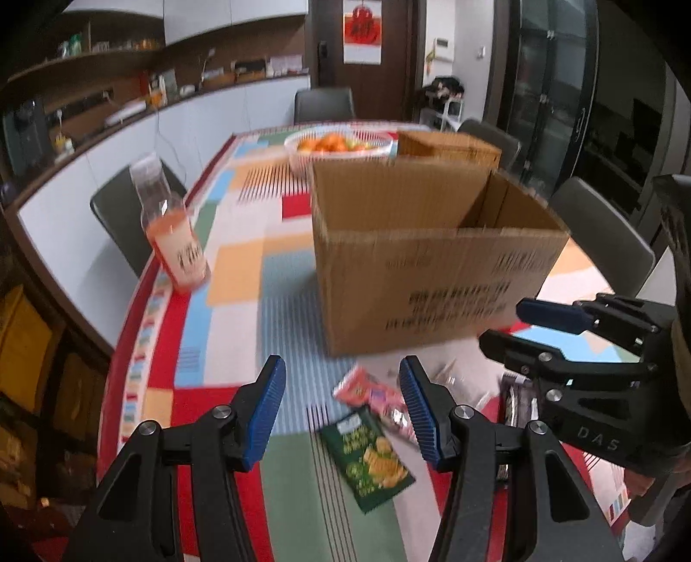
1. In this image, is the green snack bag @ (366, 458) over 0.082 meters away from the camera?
yes
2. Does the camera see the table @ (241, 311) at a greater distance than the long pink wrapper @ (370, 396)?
yes
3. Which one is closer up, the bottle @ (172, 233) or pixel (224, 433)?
pixel (224, 433)
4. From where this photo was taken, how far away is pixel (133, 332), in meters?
0.284 meters
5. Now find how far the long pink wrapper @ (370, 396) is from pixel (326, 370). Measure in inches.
2.1 inches
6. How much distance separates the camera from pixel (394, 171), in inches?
10.6 inches
